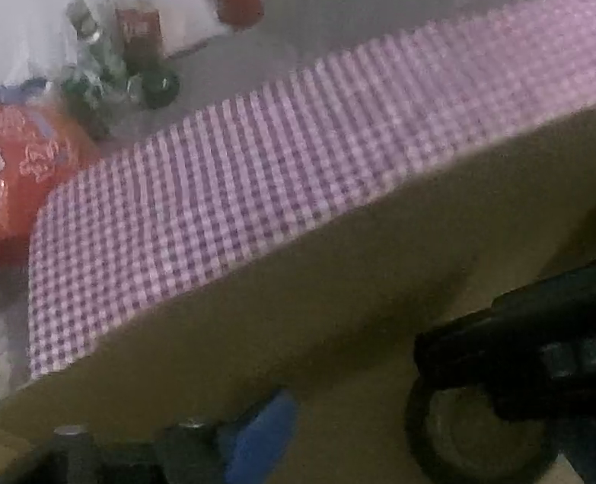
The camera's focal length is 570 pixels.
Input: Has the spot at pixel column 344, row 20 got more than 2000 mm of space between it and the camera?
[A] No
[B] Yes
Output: [A] No
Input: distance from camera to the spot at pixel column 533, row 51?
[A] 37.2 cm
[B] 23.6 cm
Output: [A] 37.2 cm
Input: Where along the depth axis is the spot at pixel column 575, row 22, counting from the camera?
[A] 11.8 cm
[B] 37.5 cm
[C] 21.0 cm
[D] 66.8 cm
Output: [B] 37.5 cm
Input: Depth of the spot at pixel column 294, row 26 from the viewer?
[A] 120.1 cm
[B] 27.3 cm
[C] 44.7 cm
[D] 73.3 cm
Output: [A] 120.1 cm
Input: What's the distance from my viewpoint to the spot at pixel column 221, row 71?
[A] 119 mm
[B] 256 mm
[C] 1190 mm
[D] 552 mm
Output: [C] 1190 mm
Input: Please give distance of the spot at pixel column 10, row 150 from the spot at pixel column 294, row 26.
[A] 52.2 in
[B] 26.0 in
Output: [B] 26.0 in
